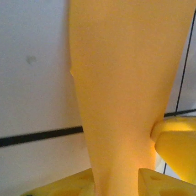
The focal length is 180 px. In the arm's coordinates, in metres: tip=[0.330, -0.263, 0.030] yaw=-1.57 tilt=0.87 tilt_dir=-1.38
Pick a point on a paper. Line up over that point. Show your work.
Paper: at (126, 91)
Going straight down, the gripper lands at: (97, 164)
Offset right in the image ≈ 0.026 m
Offset up in the image ≈ 0.038 m
Image right, in the arm's axes = (cos(yaw), sin(yaw)) = (cos(-1.57), sin(-1.57)) = (0.001, -1.000)
Image up, in the arm's axes = (-sin(yaw), cos(yaw)) = (1.000, 0.001)
Move = offset right × image right + offset up × image up = 0.026 × (0.001, -1.000) + 0.038 × (1.000, 0.001) = (0.038, -0.026) m
New position = tip + move = (0.330, -0.263) + (0.038, -0.026) = (0.368, -0.289) m
Length of the move = √(0.038² + (-0.026)²) = 0.046 m
Already lined up (within 0.02 m)? 0.046 ≥ 0.02, so no
